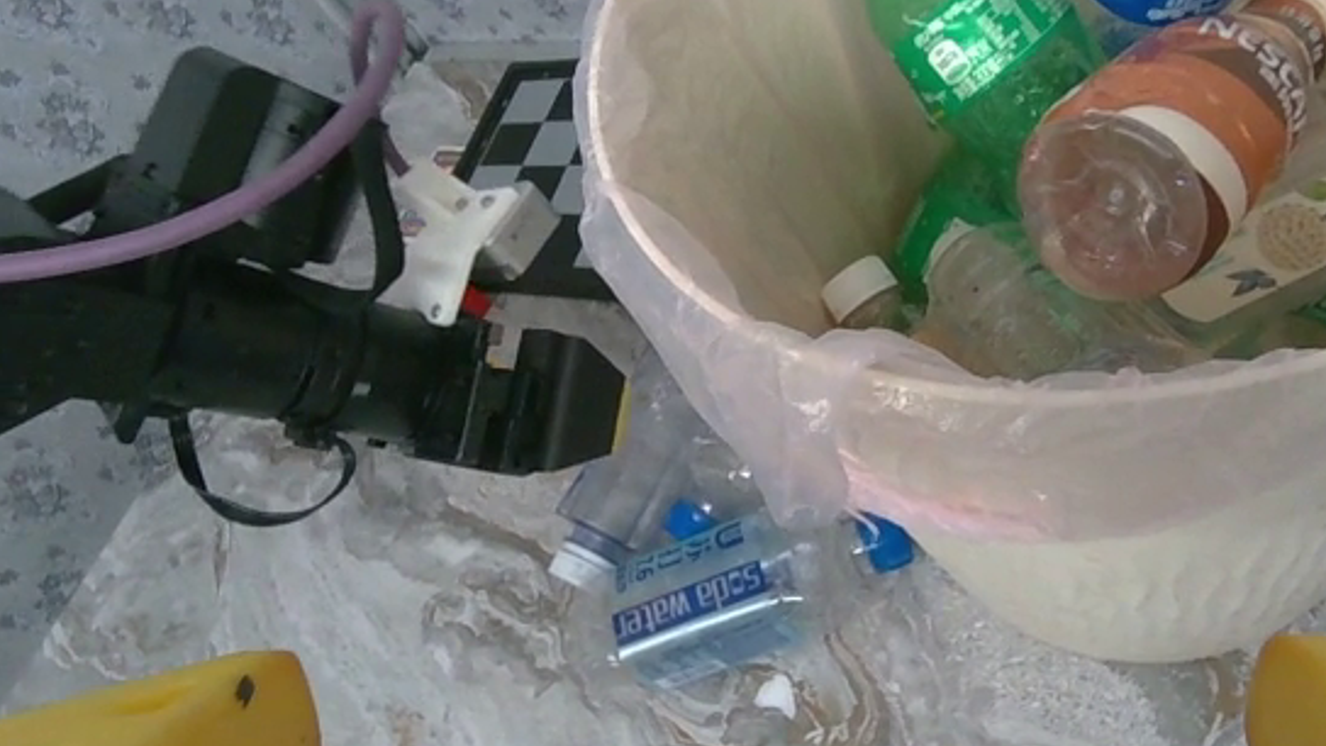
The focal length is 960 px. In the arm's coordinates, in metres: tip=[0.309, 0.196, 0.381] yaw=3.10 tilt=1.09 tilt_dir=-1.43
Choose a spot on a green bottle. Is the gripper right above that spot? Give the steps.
Green bottle: at (964, 13)
Going straight down, the gripper lands: below the picture
Offset right in the picture: about 0.027 m
Offset up in the picture: about 0.236 m
Picture right, in the arm's axes = (cos(yaw), sin(yaw)) = (cos(3.10), sin(3.10)) = (-0.999, 0.042)
Picture up, in the arm's axes = (-sin(yaw), cos(yaw)) = (-0.042, -0.999)
Move = offset right * picture right + offset up * picture up = 0.027 * (-0.999, 0.042) + 0.236 * (-0.042, -0.999) = (-0.037, -0.235) m
Target = tip + move = (0.309, 0.196) + (-0.037, -0.235) = (0.272, -0.039) m
Length of the move = sqrt((-0.037)^2 + (-0.235)^2) = 0.238 m
Lined up (within 0.02 m)? 0.238 >= 0.02, so no
